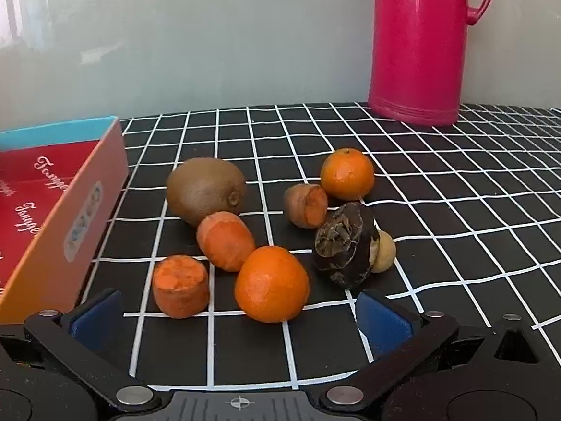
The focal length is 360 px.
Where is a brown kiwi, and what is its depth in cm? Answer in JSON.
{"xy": [204, 186], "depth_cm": 22.9}
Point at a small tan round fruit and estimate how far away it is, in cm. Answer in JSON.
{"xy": [385, 258], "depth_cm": 19.5}
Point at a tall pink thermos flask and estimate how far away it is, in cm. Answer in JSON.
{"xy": [423, 15], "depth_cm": 34.4}
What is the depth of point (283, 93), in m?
0.500
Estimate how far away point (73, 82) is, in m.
0.471
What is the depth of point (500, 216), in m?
0.241
